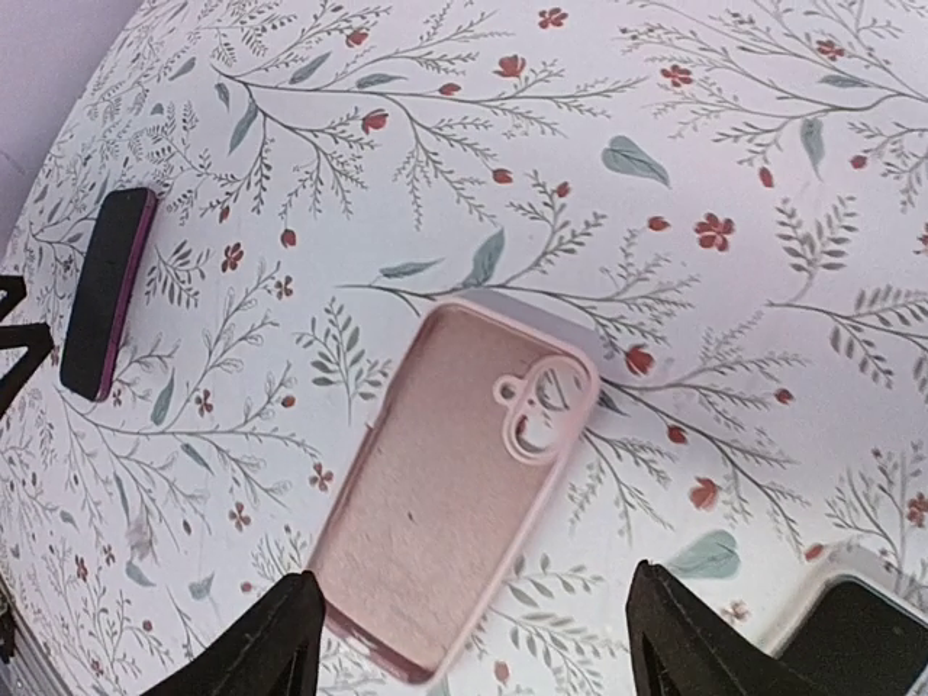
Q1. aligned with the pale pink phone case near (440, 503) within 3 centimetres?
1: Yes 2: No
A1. 2

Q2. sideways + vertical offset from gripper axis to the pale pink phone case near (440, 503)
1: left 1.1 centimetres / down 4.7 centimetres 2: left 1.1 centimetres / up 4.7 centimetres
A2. 1

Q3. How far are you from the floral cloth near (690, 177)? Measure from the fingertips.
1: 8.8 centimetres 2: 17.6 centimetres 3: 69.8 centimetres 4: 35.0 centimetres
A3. 2

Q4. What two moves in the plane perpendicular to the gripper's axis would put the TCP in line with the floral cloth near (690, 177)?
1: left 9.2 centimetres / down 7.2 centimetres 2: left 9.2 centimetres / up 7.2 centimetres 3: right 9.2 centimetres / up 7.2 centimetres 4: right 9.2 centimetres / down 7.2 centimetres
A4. 3

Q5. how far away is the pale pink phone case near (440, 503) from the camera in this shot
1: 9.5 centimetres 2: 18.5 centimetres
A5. 2

